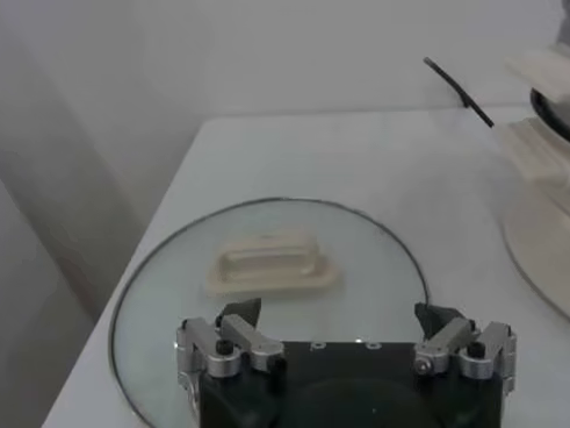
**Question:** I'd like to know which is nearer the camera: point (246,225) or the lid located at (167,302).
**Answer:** The nearer one is the lid located at (167,302).

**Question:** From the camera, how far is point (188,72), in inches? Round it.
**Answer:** About 25 inches.

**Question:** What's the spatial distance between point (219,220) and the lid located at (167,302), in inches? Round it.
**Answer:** Roughly 5 inches in a straight line.

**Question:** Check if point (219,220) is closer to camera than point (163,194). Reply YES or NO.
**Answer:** YES

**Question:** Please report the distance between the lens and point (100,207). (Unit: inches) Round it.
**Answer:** Its depth is about 31 inches.

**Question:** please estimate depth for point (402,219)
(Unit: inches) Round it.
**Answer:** Around 17 inches.

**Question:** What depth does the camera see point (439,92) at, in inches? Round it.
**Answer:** Point (439,92) sits about 25 inches away.

